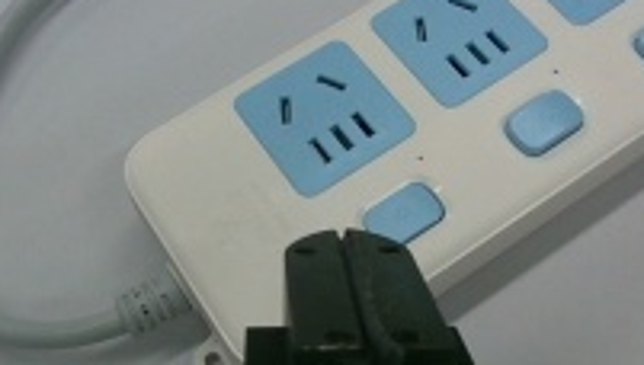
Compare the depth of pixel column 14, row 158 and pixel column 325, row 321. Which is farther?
Pixel column 14, row 158.

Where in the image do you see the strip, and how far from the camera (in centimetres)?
column 501, row 97, 17.6cm

